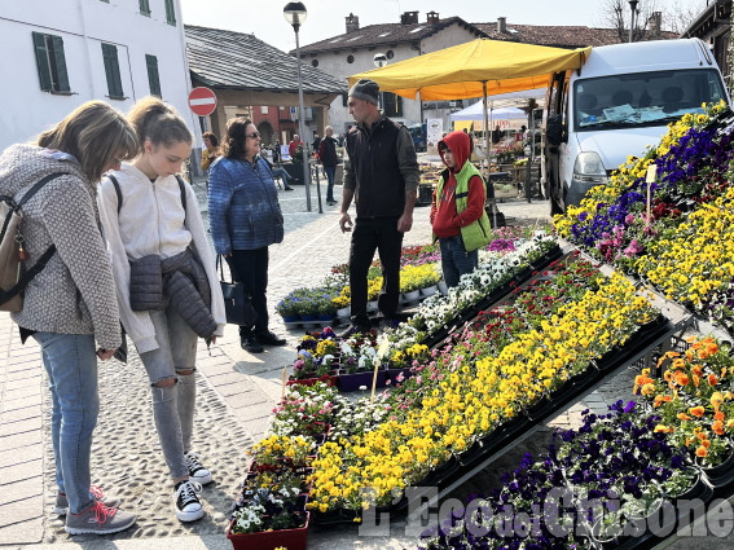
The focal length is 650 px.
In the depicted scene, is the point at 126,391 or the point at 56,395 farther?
the point at 126,391

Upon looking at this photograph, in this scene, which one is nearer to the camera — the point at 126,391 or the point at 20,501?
the point at 20,501

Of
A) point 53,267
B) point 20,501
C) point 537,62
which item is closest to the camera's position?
point 53,267

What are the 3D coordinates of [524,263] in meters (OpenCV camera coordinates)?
(1.18, -0.09, 4.85)

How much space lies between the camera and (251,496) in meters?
3.08

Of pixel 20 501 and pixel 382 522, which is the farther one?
pixel 20 501

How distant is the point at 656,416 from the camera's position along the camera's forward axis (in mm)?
2601

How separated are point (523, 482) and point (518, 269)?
239 centimetres

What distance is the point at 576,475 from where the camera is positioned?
249 cm

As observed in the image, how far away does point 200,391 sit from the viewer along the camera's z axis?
16.1 feet

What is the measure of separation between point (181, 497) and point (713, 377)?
245 cm

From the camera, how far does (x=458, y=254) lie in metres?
5.53

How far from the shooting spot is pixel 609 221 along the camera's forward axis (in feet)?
14.5

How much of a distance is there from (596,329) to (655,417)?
53 cm

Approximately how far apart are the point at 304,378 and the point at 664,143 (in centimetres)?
304

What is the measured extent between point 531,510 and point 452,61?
25.5 ft

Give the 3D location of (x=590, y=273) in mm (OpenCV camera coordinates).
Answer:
(1363, -8, 3961)

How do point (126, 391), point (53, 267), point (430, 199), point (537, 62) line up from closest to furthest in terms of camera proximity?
point (53, 267)
point (126, 391)
point (537, 62)
point (430, 199)

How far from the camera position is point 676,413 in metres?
2.47

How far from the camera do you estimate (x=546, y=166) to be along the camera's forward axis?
1102 centimetres

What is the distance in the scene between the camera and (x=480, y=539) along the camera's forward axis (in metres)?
2.48

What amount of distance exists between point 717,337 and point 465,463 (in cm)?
120

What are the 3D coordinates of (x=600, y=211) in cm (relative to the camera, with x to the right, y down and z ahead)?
(169, -46, 471)
